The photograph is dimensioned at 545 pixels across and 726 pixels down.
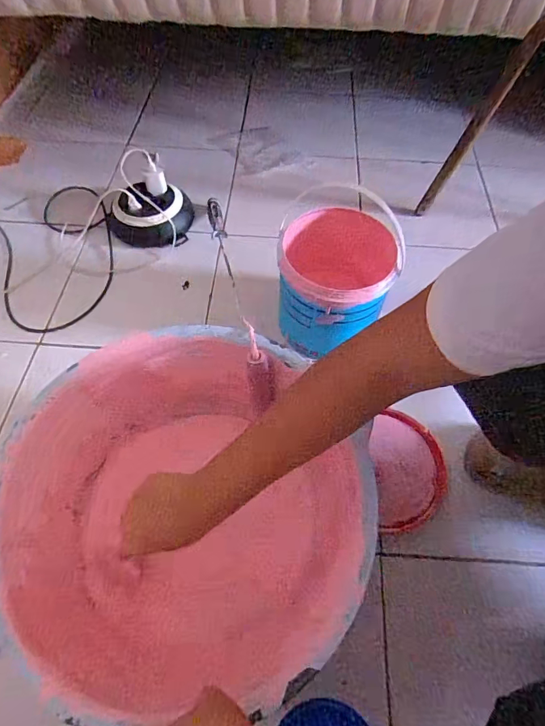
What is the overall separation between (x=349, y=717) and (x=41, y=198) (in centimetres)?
113.7

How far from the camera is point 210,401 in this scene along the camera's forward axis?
69.3 centimetres

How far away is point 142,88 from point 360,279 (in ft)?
2.44

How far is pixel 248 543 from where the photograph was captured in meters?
0.60

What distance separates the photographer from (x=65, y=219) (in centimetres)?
96.5

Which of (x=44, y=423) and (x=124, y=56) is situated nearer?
(x=44, y=423)

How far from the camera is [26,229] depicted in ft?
3.07

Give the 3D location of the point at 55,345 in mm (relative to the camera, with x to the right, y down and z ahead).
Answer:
(-392, -33, 778)

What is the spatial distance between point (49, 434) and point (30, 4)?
2.331 feet

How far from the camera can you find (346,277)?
0.82m

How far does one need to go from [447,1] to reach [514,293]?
0.68 m

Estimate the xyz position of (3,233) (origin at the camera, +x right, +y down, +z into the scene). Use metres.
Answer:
(-0.589, -0.287, 0.936)

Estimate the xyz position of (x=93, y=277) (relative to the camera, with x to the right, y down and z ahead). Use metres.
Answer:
(-0.366, -0.176, 0.876)

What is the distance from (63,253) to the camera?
0.89m

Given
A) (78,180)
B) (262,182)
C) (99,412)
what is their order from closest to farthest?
1. (99,412)
2. (262,182)
3. (78,180)

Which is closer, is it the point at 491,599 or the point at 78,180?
the point at 491,599

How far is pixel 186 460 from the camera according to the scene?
71.4 centimetres

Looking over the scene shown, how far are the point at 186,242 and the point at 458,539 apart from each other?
0.74 m

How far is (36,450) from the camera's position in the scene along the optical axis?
1.760ft

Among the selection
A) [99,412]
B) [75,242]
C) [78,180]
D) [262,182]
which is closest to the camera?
[99,412]

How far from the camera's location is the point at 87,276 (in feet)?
2.88

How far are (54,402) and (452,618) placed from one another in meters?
0.57
